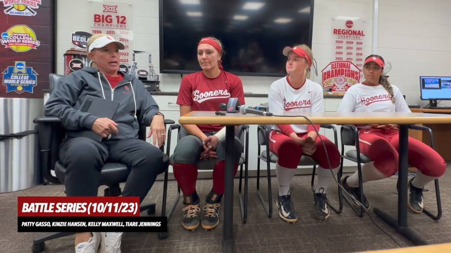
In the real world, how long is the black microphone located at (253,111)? It comes to about 0.17 metres.
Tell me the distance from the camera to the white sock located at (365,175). Estimated at 1.94 metres.
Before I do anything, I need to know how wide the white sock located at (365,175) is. That'd be about 0.11 metres.
